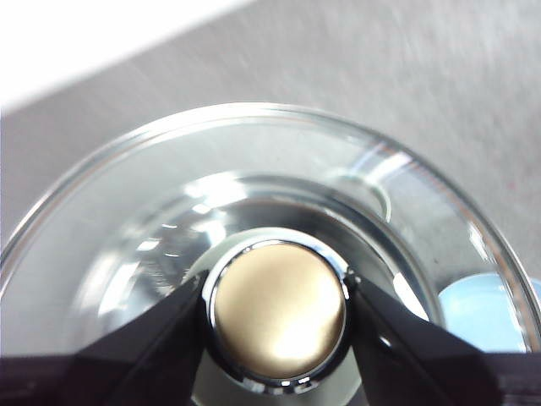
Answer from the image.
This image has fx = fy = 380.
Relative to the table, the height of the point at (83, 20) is 2.7 inches.
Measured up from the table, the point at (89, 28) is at 2.1 inches.
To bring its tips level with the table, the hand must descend 10.4 inches.
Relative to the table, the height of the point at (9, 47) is 2.9 inches.
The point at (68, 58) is 0.9 inches above the table.
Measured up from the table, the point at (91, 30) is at 1.9 inches.
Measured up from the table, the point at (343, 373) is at 10.1 inches.
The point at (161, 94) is 0.0 inches above the table.
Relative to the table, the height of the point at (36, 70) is 1.0 inches.
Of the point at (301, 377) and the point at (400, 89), the point at (400, 89) is lower.
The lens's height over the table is 15.4 inches.
